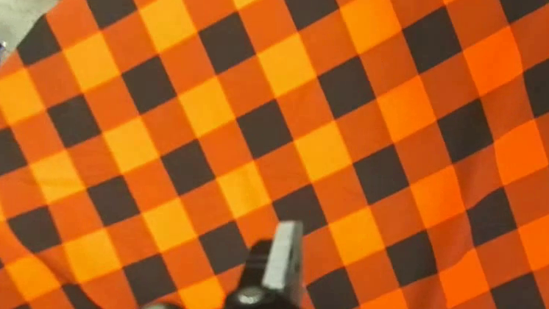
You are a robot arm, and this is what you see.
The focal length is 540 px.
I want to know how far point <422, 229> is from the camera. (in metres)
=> I'd say 0.478 metres.
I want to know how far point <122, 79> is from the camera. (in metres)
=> I'd say 0.530 metres.
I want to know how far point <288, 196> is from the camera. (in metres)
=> I'd say 0.505 metres.
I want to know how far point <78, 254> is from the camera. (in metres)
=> I'd say 0.565 metres.
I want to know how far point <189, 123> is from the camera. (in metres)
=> I'd say 0.520 metres.
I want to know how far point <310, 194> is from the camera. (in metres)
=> I'd say 0.499 metres.
